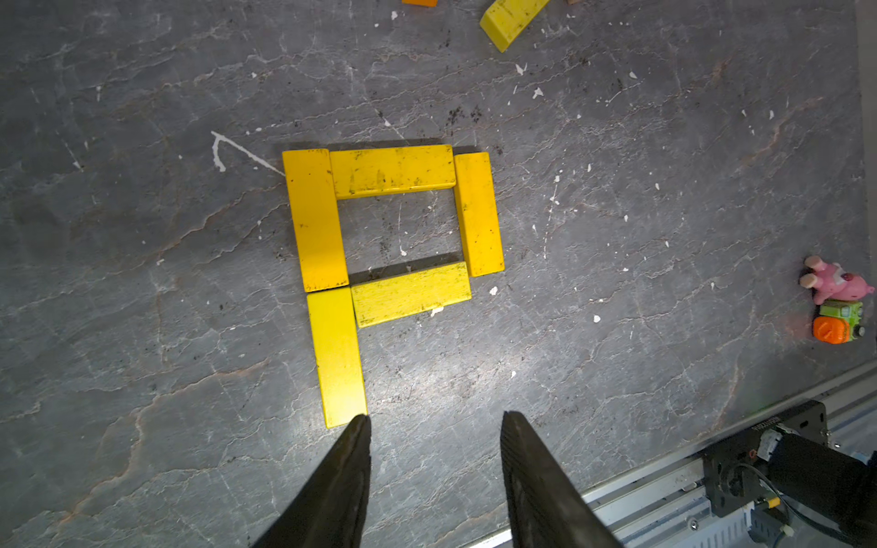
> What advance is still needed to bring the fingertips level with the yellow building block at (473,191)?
17.5 centimeters from the fingertips.
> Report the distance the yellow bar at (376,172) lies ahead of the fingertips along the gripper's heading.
Around 16.0 centimeters forward.
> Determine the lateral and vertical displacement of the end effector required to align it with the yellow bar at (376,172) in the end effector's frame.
Correction is 4.4 centimeters to the left and 4.3 centimeters up.
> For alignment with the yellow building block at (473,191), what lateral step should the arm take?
2.8 centimeters to the right, more or less.
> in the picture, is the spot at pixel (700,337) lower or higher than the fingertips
The spot at pixel (700,337) is higher in the picture.
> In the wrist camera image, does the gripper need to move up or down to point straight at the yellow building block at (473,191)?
Up, in its own frame.
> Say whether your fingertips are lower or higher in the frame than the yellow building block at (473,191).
The fingertips are lower in the frame.
